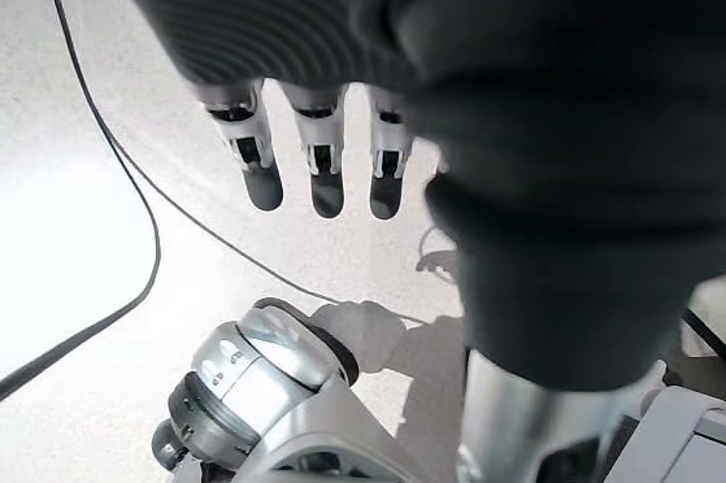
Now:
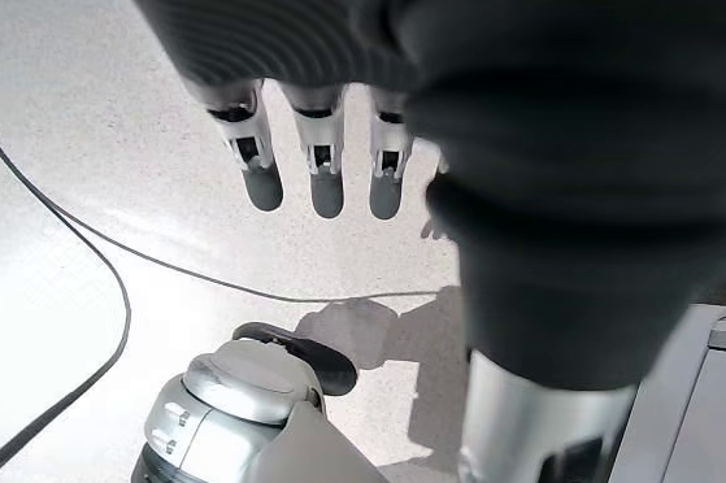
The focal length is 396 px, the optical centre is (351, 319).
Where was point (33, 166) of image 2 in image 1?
[113, 98]
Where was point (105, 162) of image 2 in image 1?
[182, 114]
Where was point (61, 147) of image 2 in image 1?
[145, 88]
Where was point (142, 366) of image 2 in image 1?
[162, 312]
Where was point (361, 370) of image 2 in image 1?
[363, 372]
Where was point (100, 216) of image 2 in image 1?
[163, 161]
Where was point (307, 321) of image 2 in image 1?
[324, 311]
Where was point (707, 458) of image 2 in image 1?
out of view
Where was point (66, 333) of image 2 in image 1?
[101, 261]
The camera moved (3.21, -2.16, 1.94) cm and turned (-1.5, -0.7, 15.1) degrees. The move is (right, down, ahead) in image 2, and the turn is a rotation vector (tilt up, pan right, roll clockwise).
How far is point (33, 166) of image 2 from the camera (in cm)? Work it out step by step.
Match in image 1: (113, 98)
Lens distortion: small
With the camera's turn undone = (113, 98) rotated by (1.5, 0.7, -15.1) degrees = (66, 156)
Disparity in x = 66 - 33 = 33 px
Pixels from centre = 66 - 351 = -285 px
Depth = (focal length × move right - pixels from centre × move ahead) / disparity = (396 × 3.21 - (-285) × 1.94) / 33 = (1271.16 - (-552.9)) / 33 = 1824.06 / 33 = 55.3 cm
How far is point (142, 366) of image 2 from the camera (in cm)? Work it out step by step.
Match in image 1: (162, 312)
Lens distortion: small
With the camera's turn undone = (162, 312) rotated by (1.5, 0.7, -15.1) degrees = (171, 350)
Disparity in x = 171 - 142 = 29 px
Pixels from centre = 171 - 351 = -180 px
Depth = (focal length × move right - pixels from centre × move ahead) / disparity = (396 × 3.21 - (-180) × 1.94) / 29 = (1271.16 - (-349.2)) / 29 = 1620.36 / 29 = 55.9 cm
